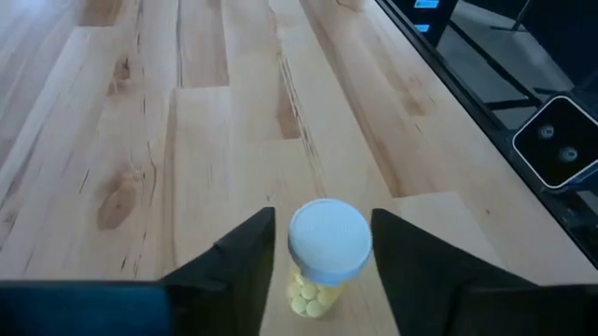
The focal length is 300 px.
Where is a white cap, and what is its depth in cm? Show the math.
Pixel: (329, 230)
Endpoints: (330, 199), (330, 285)
Size in the image = 285 - 199 = 86 px
Actual size ≈ 2.7 cm
Distance = focal length × actual size / size in the image = 300 × 2.7 / 86 = 9.4 cm
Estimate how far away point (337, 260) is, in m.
0.090
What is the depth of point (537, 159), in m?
0.187
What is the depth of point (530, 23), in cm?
221.9
